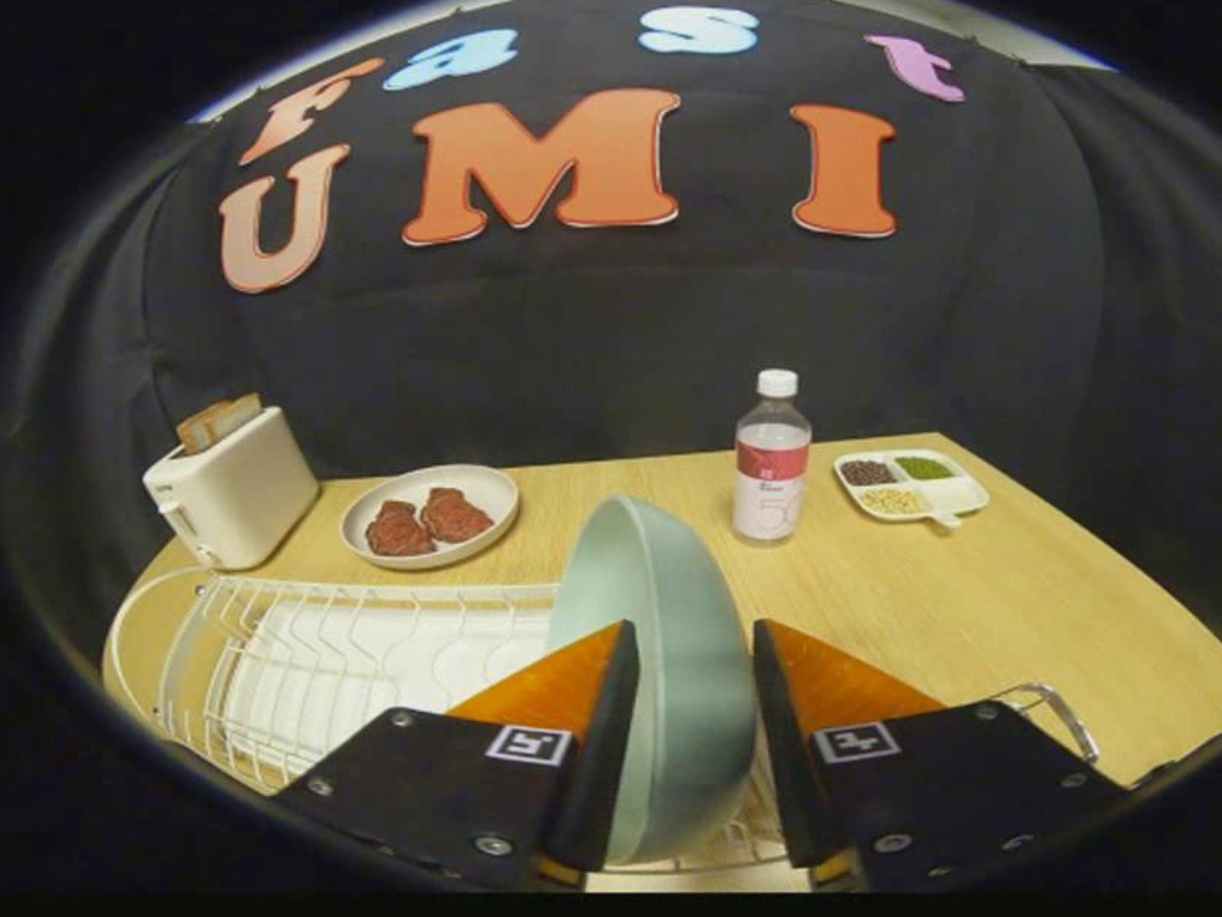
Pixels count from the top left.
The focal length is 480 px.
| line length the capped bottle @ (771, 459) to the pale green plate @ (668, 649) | 27 centimetres |
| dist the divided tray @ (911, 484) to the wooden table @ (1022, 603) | 20 centimetres |
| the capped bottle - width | 6 centimetres |
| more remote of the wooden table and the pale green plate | the wooden table |
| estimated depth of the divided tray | 48 centimetres |
